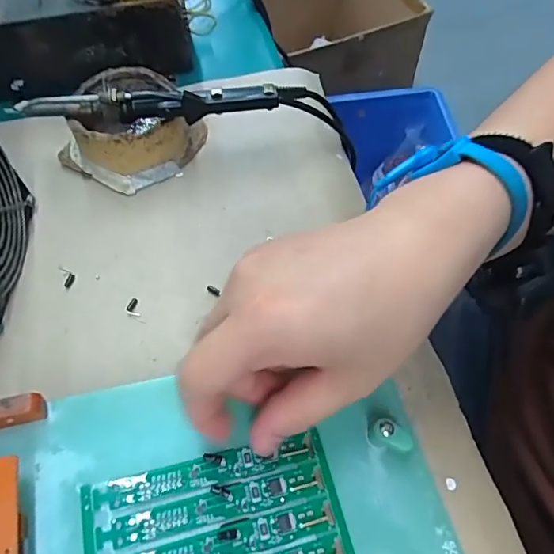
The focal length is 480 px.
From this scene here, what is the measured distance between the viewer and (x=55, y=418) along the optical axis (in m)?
0.25

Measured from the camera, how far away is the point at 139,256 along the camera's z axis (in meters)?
0.34

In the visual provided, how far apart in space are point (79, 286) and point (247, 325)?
17.7 cm

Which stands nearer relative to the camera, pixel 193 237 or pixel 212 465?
pixel 212 465

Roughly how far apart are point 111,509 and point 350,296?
0.15 meters

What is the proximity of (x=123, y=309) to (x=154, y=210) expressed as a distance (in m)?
0.08

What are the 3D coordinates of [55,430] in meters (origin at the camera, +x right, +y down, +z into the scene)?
(-0.113, 0.078, 0.243)

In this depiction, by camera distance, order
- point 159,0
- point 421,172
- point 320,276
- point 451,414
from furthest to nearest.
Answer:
point 159,0 > point 451,414 > point 421,172 > point 320,276

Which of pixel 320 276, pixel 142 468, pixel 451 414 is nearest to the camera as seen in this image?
pixel 320 276

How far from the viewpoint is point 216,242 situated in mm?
341

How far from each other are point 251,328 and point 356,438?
4.16 inches

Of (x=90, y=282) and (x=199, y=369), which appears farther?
(x=90, y=282)

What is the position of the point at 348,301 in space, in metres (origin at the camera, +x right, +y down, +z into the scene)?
(0.030, 0.010, 0.199)

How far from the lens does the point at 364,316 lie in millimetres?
200

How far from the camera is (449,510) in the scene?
25.0cm

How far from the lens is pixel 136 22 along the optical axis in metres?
0.39

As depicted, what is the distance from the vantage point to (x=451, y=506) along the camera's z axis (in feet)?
0.83

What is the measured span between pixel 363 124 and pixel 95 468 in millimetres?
1067

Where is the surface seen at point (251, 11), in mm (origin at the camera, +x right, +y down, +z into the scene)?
(-26, -271, 490)

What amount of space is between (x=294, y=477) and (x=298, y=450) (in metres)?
0.01

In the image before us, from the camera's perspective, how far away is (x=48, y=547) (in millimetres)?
214

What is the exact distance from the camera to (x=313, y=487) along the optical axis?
244mm

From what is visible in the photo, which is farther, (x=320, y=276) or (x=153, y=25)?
(x=153, y=25)
